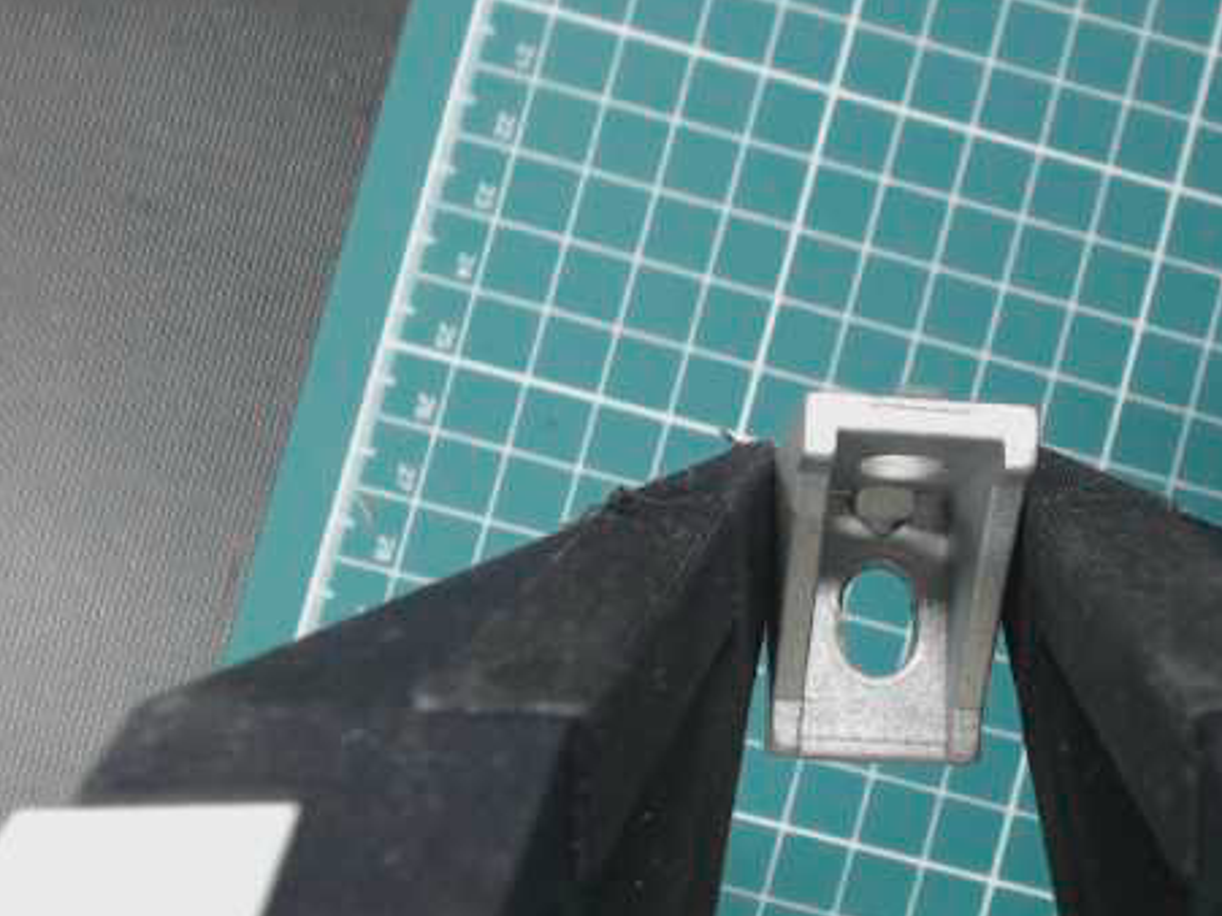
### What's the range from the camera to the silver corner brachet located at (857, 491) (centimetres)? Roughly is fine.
15

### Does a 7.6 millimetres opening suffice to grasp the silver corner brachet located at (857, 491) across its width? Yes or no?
No.

